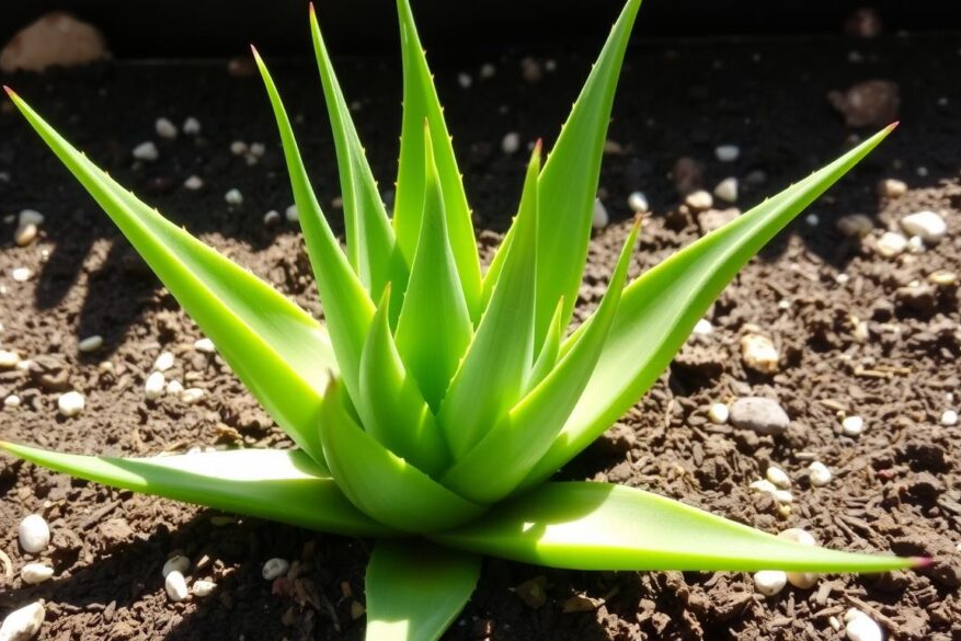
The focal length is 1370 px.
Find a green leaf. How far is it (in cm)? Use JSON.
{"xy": [639, 537], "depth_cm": 36.8}
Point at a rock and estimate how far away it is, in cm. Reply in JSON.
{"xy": [52, 44], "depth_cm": 60.4}
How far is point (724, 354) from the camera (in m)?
0.48
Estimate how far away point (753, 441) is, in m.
0.45
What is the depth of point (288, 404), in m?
0.39
